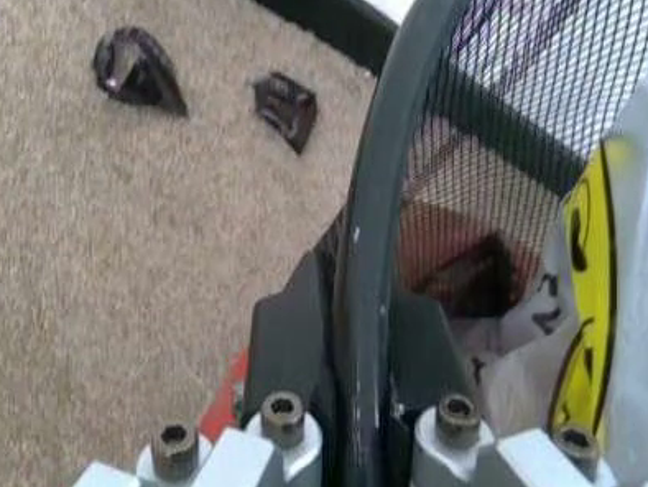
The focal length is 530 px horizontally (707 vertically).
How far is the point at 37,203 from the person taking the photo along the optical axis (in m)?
0.32

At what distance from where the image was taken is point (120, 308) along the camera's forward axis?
1.109 feet

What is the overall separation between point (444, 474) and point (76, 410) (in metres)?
0.28

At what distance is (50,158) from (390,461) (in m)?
0.32

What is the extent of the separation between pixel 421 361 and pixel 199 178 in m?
0.33

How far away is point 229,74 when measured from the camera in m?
0.44

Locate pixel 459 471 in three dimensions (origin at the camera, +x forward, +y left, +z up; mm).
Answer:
(81, -20, -26)

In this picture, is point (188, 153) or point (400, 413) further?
point (188, 153)

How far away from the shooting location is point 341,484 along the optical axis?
0.09 m

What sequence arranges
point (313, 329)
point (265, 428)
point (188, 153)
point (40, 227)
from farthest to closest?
point (188, 153)
point (40, 227)
point (313, 329)
point (265, 428)

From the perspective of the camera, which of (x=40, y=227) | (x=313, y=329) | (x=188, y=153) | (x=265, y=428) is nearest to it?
(x=265, y=428)

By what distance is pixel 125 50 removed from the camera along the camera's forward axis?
390 mm

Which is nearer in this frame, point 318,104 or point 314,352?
point 314,352

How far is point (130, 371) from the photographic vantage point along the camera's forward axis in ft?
1.08

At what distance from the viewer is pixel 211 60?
1.430 feet

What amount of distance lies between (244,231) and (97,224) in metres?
0.11

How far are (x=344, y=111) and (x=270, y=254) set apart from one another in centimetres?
15.0

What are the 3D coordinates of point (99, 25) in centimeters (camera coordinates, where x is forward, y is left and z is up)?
(38.5, 16.4, 11.9)

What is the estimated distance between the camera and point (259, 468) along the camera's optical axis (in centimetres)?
7.2

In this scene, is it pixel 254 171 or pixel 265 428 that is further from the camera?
pixel 254 171

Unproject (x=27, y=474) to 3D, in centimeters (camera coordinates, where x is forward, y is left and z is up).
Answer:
(27.9, 16.5, -9.6)

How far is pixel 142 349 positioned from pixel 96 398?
3.8cm

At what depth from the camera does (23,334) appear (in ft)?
0.98
